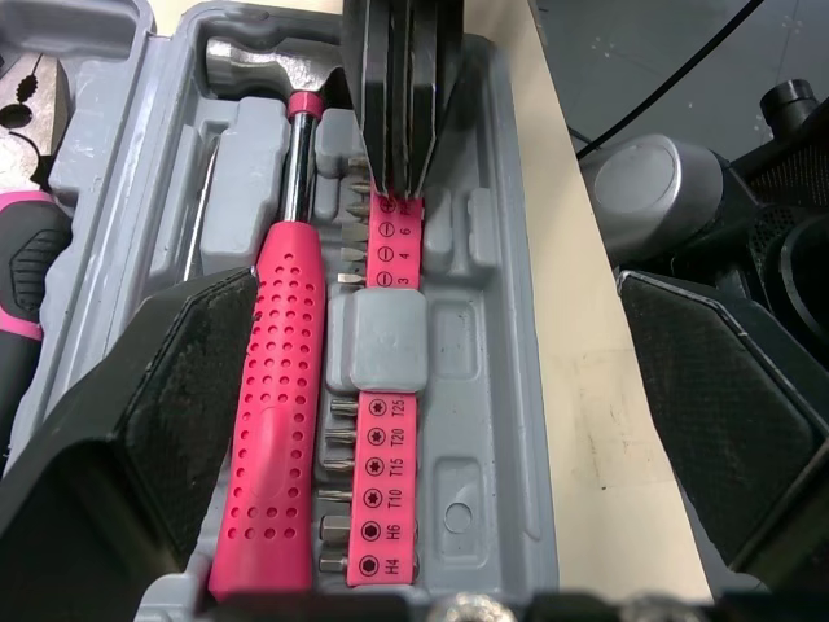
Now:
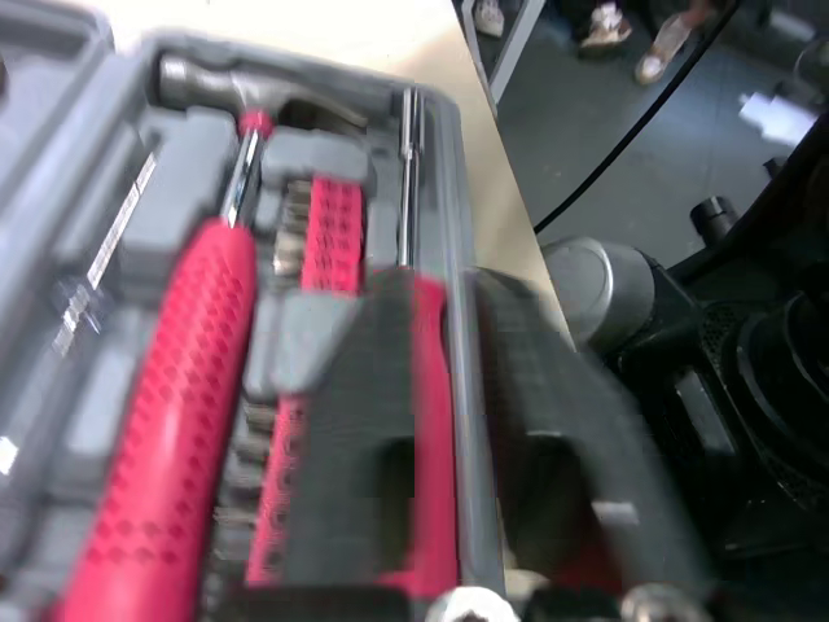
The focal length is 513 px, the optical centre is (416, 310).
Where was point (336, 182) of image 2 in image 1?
hidden
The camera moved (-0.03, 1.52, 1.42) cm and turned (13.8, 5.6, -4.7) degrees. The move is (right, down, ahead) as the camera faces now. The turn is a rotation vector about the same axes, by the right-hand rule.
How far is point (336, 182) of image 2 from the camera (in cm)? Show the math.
Match in image 1: hidden, so can't triangulate
Estimated depth ≈ 15.3 cm
